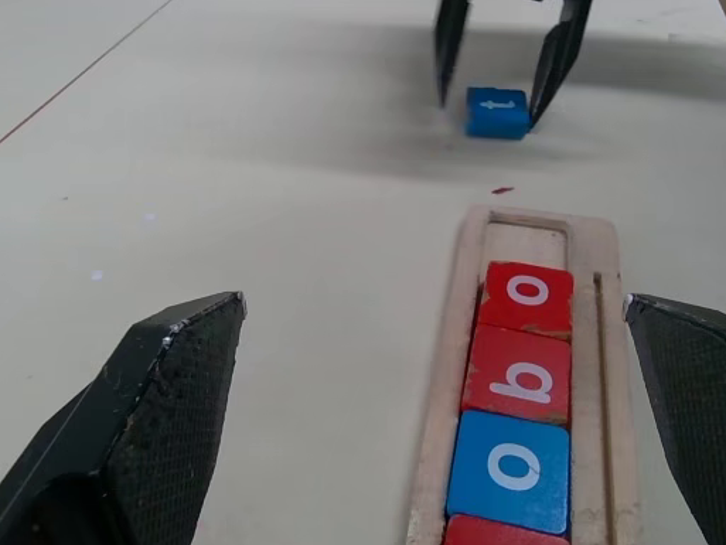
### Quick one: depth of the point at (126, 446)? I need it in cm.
The depth of the point at (126, 446) is 6.2 cm.

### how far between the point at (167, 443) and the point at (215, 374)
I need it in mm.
The straight-line distance between the point at (167, 443) and the point at (215, 374) is 19 mm.

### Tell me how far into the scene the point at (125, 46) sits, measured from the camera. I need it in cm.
In camera coordinates, the point at (125, 46) has a depth of 36.0 cm.

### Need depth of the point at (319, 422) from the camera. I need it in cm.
The distance between the lens and the point at (319, 422) is 17.0 cm.

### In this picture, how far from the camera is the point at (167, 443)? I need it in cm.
From the lens, the point at (167, 443) is about 7.1 cm away.

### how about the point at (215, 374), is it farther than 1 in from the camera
Yep.

